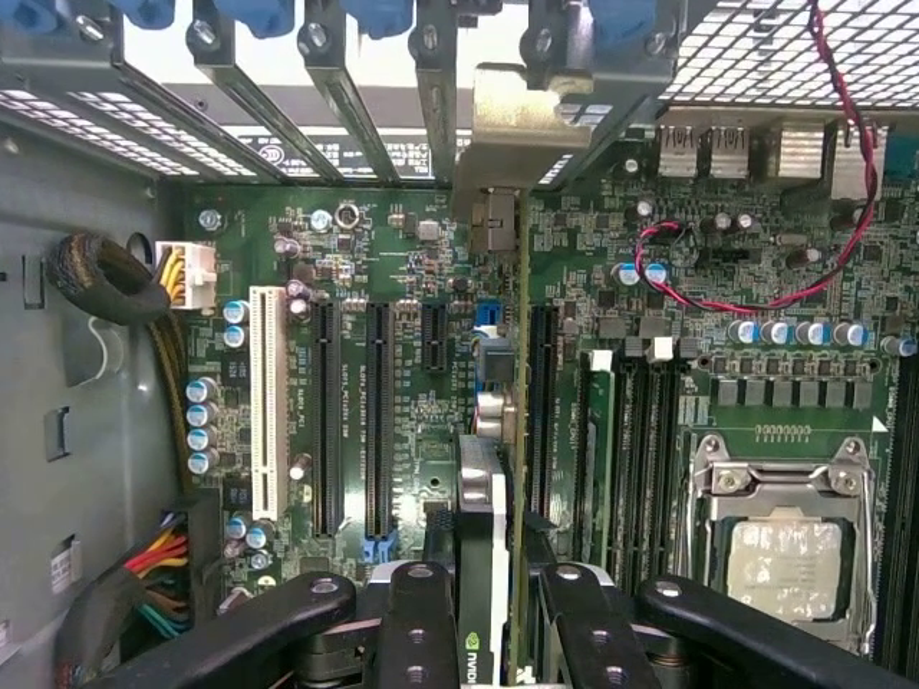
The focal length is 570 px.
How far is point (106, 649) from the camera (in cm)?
16.1
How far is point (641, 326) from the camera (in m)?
0.213
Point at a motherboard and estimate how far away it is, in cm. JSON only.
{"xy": [710, 445], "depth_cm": 21.8}
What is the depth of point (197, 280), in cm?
19.4
